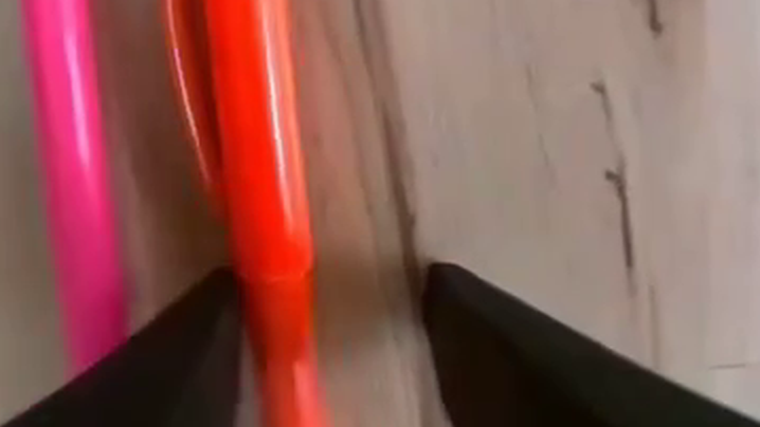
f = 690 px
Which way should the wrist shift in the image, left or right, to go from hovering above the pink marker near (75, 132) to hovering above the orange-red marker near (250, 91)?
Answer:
right
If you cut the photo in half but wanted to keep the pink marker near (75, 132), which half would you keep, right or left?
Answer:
left
